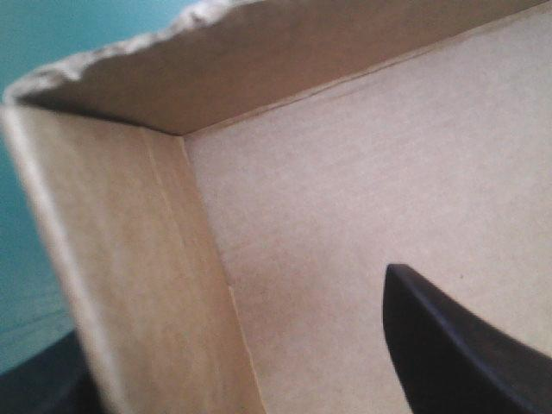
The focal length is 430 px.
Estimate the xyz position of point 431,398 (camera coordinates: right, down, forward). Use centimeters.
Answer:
(3.3, 4.4, 9.0)

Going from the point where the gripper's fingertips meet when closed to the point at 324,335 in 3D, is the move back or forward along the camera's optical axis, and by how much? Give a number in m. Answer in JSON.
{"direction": "forward", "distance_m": 0.054}

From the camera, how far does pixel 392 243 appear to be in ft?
0.57

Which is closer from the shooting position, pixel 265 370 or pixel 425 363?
pixel 425 363

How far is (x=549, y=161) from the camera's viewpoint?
174 mm

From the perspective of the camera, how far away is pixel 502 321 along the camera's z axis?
0.18 metres

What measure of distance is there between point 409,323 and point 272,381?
94mm

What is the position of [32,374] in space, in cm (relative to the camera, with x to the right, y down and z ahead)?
(-3.9, 3.1, 7.0)

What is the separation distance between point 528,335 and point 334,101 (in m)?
0.13

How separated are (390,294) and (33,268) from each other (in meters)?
0.14

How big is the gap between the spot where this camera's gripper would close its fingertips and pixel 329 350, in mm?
69

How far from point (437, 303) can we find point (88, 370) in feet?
0.23

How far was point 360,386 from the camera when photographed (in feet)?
0.58

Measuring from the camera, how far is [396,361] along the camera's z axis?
110 mm

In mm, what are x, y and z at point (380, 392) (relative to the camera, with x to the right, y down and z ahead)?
(44, 85, 177)

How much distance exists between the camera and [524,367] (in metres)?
0.07

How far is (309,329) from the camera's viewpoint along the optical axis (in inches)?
6.83

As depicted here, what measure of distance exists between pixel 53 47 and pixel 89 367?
132 mm

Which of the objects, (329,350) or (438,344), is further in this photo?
(329,350)

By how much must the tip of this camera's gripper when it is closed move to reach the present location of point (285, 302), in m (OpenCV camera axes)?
(0.004, 0.016, 0.052)

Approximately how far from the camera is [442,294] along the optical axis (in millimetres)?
98

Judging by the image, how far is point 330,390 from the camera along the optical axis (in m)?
0.18

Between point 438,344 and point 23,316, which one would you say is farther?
point 23,316

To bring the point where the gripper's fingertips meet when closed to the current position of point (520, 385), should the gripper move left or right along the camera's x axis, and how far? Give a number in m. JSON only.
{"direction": "right", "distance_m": 0.035}
